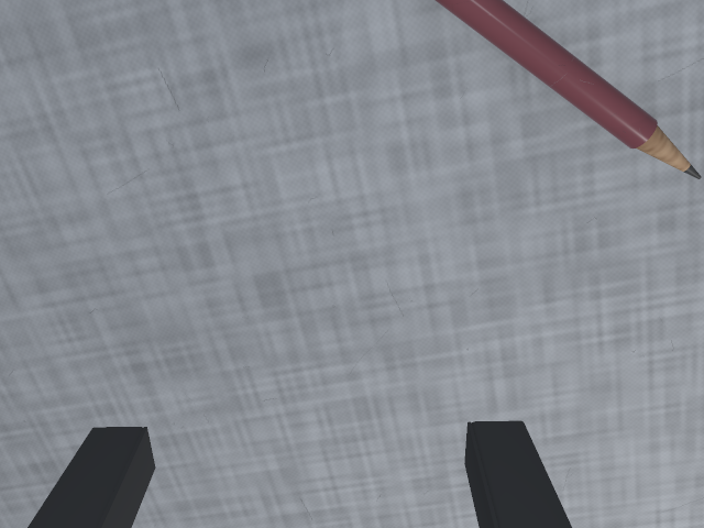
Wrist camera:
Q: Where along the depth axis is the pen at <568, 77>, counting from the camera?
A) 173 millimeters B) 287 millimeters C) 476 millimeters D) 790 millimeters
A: A
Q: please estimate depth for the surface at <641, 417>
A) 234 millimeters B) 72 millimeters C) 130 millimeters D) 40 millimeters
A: A
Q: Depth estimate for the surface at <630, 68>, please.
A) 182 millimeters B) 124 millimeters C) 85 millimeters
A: A
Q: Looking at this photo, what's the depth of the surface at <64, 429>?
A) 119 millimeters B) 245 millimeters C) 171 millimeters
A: B
